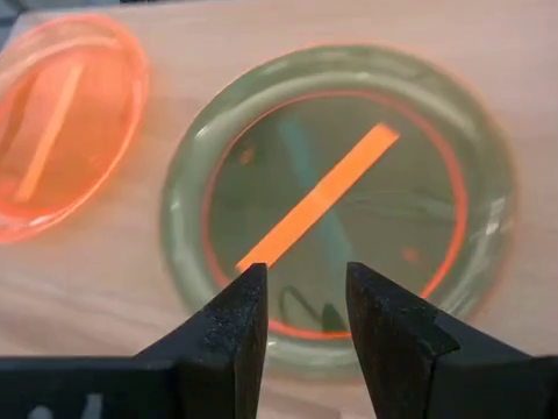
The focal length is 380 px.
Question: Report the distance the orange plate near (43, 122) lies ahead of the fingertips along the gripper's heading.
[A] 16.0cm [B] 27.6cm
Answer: A

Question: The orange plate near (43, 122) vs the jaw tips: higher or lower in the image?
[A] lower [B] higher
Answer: B

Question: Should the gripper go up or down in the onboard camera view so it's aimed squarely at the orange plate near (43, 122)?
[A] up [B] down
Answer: A

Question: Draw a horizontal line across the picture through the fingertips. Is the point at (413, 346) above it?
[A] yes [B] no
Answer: B

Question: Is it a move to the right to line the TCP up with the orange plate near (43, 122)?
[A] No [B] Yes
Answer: A

